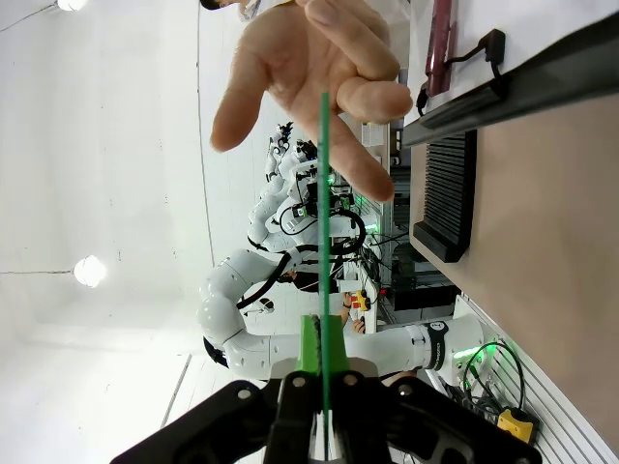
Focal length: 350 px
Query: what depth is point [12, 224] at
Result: 437.5 centimeters
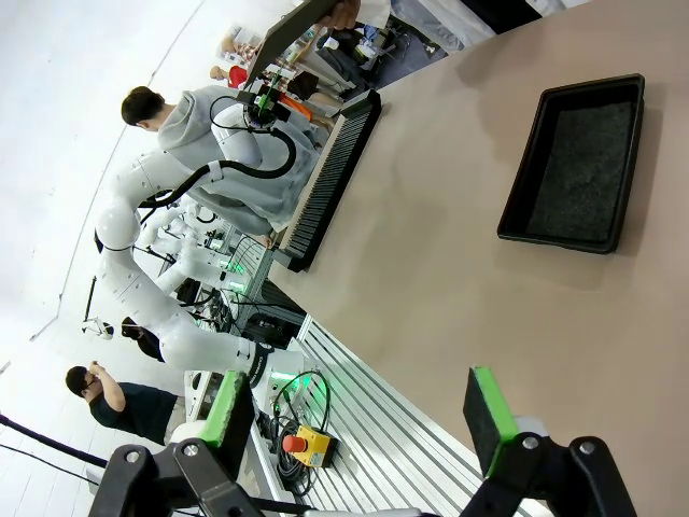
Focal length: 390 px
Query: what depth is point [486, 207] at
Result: 44.9 centimeters
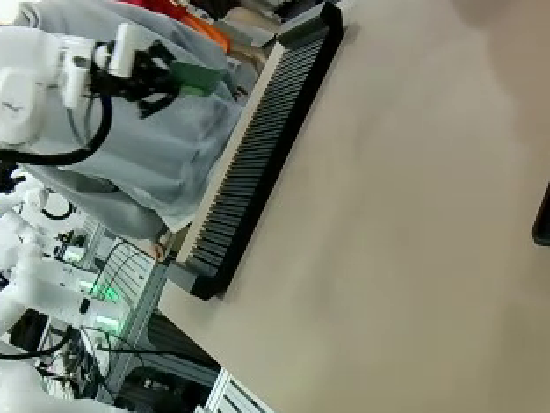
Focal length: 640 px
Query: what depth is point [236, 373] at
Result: 73.9 centimeters
